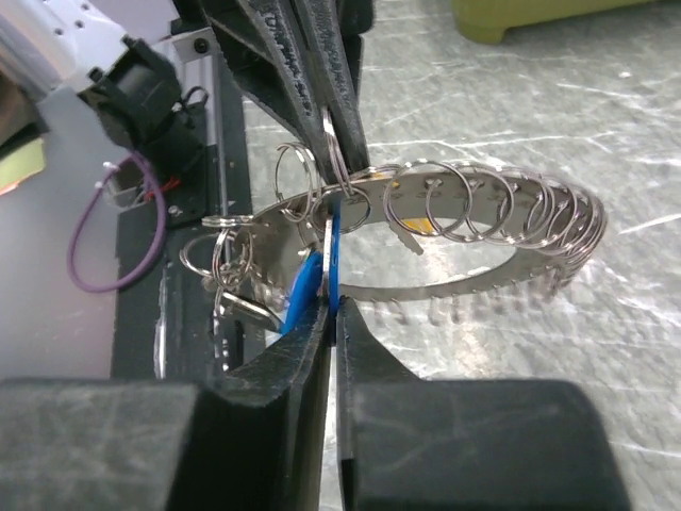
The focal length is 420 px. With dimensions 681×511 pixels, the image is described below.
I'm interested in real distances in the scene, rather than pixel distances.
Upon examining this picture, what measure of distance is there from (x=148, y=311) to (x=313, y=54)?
1.270ft

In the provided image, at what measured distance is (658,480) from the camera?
0.096ft

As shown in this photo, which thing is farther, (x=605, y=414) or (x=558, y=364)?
(x=558, y=364)

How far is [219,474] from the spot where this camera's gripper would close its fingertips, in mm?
102

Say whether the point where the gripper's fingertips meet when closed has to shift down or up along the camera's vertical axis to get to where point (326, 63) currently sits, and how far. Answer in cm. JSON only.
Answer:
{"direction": "up", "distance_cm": 6.7}

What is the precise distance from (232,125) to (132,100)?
163 millimetres

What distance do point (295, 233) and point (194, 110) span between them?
1.676ft

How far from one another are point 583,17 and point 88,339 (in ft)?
2.214

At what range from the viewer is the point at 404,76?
1.716 ft

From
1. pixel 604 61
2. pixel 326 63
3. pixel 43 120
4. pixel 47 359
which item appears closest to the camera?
pixel 326 63

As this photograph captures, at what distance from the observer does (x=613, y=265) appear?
353mm

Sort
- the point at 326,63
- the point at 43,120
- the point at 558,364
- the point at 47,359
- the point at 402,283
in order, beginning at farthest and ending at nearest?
1. the point at 43,120
2. the point at 47,359
3. the point at 402,283
4. the point at 558,364
5. the point at 326,63

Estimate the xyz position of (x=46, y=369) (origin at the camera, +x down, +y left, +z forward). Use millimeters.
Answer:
(117, 303, 415)

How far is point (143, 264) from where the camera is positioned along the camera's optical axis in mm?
443

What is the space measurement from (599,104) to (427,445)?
510 millimetres

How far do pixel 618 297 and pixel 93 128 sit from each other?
682 millimetres

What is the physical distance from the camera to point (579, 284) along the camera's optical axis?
35.1 cm

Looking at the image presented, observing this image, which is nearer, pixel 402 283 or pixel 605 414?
pixel 605 414

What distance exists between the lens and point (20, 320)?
453mm

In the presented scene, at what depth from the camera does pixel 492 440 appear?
3.1 centimetres

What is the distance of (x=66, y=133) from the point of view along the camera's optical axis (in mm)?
608

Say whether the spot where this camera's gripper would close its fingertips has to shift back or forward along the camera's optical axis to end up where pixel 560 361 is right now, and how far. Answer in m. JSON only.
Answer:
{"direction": "forward", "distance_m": 0.176}

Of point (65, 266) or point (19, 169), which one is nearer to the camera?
point (65, 266)

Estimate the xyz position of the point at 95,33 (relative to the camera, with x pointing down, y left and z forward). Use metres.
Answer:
(-0.196, 0.226, 0.370)

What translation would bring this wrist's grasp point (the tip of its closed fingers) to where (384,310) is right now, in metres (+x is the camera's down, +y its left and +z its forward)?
(0.033, -0.038, 0.228)

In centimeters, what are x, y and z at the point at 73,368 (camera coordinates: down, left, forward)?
(11.4, 27.1, 40.9)

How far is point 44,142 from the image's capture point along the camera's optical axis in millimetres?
609
